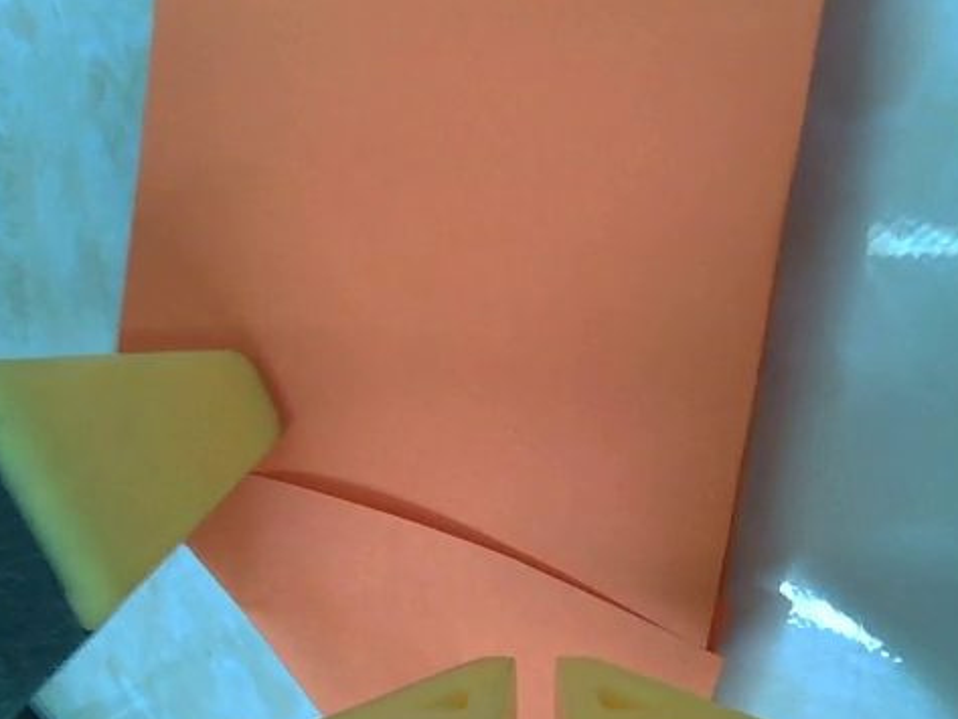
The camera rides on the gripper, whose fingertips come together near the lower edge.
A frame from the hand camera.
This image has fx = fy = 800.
(1) The orange paper at (x=466, y=152) is the target. How far do I shift sideways and vertically to align?
Solution: left 0.4 in and up 2.0 in
(2) find the forward offset of the orange paper at (x=466, y=152) from the fingertips along the gripper's pointing direction
Solution: 2.5 in
